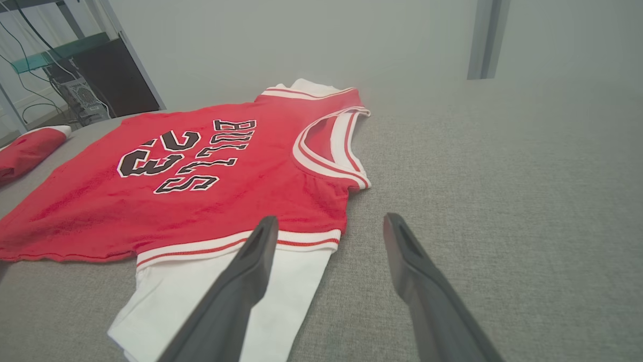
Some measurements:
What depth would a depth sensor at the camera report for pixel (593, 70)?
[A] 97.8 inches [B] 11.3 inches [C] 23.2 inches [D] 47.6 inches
C
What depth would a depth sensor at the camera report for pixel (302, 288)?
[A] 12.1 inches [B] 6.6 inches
B
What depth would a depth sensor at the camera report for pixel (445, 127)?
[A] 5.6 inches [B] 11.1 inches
B
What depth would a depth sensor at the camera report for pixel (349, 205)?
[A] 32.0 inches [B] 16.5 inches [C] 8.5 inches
C
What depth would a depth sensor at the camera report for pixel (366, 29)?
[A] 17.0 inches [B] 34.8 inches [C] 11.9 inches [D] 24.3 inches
D
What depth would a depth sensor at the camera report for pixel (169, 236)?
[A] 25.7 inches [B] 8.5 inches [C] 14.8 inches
B
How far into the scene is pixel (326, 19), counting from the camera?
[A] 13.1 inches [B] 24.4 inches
B
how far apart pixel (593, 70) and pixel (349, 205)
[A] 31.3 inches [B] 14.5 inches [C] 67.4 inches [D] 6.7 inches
A
